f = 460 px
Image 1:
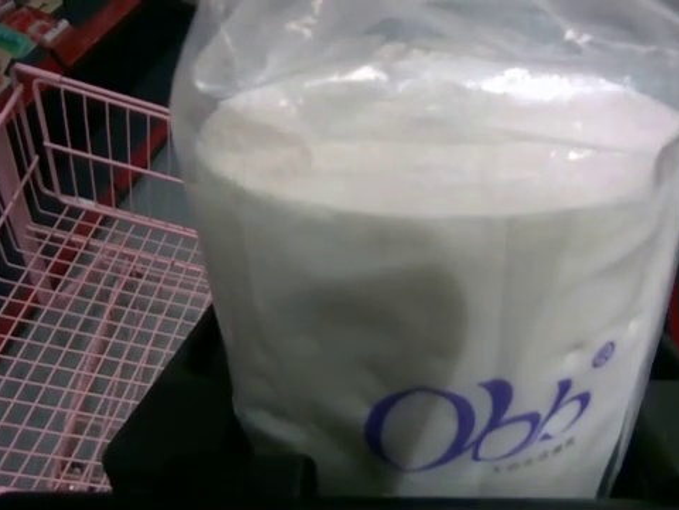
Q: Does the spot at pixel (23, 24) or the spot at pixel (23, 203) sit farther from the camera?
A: the spot at pixel (23, 24)
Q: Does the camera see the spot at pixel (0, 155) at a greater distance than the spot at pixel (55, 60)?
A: no
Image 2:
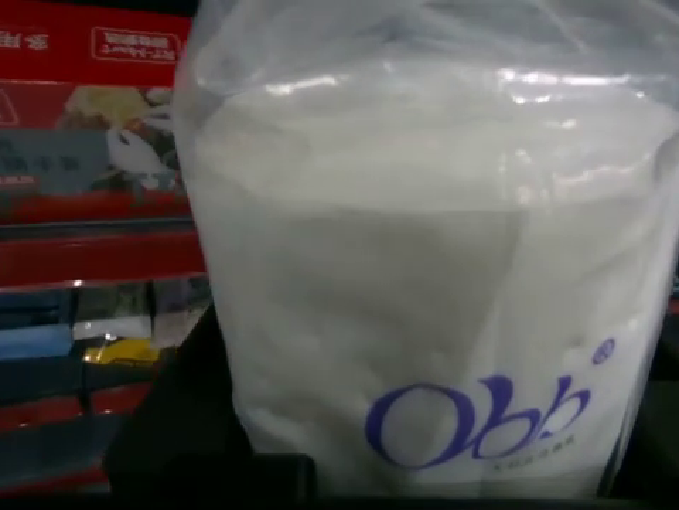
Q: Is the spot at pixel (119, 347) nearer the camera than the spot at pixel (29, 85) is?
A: no
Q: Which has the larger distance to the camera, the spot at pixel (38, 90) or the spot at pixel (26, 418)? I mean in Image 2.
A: the spot at pixel (26, 418)
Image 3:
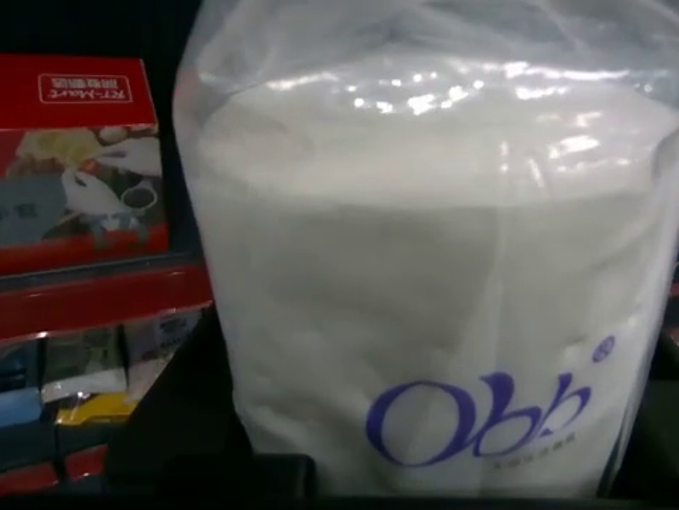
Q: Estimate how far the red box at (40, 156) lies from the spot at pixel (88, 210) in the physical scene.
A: about 4.9 cm
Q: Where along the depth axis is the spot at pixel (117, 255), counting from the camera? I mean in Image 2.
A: about 33.5 cm
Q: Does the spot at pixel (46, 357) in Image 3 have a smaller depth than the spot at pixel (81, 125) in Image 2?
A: no
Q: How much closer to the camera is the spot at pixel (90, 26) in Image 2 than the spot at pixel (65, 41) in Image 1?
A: 73.7 cm
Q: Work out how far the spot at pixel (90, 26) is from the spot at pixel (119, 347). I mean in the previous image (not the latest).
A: about 54.0 cm
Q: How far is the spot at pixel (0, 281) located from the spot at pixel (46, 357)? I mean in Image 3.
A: about 41.1 cm
